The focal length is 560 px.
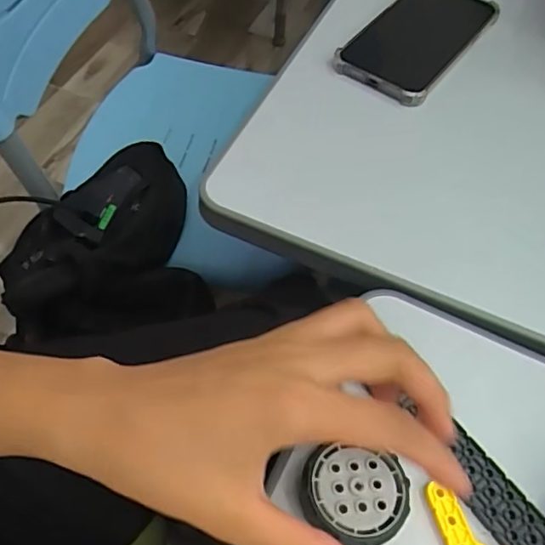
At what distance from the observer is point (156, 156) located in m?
0.709

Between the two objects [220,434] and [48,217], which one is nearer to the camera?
[220,434]

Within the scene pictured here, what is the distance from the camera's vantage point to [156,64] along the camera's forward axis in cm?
90.2

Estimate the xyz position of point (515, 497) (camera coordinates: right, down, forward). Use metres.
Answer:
(0.118, 0.110, 0.280)

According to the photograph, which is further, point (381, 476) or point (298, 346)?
point (381, 476)

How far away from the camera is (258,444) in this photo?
21.2cm

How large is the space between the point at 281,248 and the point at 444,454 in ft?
0.584

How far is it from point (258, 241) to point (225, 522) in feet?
0.642

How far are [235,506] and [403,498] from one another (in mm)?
90

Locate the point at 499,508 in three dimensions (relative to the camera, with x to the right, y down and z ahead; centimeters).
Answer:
(10.9, 11.4, 27.6)

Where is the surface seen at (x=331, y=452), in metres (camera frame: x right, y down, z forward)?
(0.028, 0.086, 0.270)

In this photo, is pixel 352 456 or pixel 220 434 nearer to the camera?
pixel 220 434

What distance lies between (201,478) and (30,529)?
0.746 ft

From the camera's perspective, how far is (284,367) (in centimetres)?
22.4

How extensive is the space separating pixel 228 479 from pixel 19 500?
22.5cm

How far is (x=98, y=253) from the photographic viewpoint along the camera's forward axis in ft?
2.001

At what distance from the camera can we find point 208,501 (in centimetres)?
21.4

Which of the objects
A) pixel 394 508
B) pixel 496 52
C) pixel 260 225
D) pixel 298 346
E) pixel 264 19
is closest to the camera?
pixel 298 346

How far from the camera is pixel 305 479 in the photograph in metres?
0.265

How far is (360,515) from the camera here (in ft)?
0.840

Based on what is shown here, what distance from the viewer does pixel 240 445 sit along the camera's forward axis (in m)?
0.211

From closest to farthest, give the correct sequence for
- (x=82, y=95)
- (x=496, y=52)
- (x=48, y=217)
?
(x=496, y=52) < (x=48, y=217) < (x=82, y=95)
